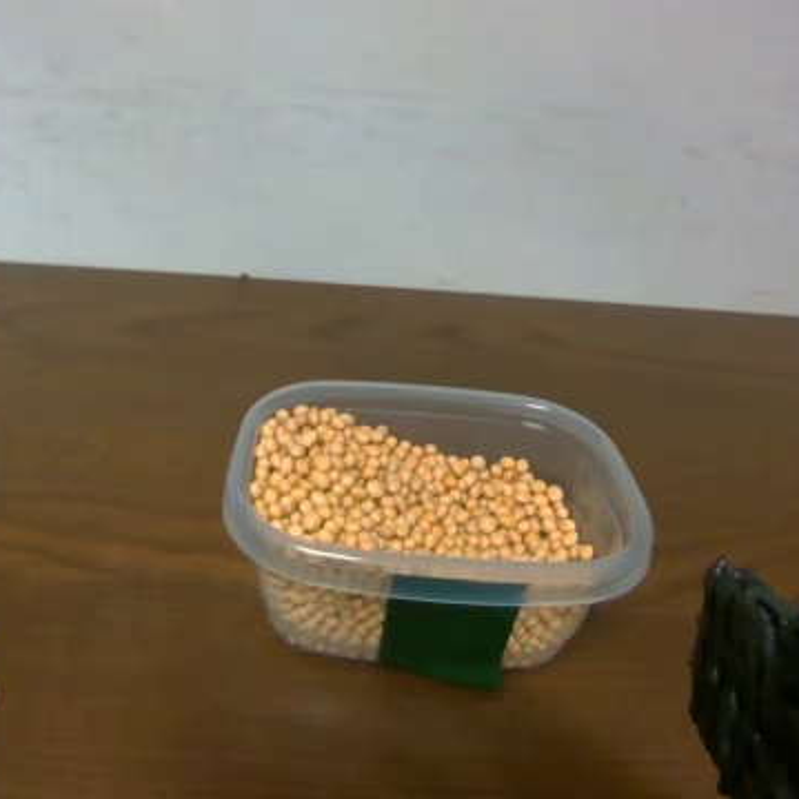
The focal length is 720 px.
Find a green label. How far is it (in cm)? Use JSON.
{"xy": [442, 635], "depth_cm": 26.6}
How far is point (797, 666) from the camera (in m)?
0.071
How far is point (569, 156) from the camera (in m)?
0.559
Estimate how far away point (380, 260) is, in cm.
60.2
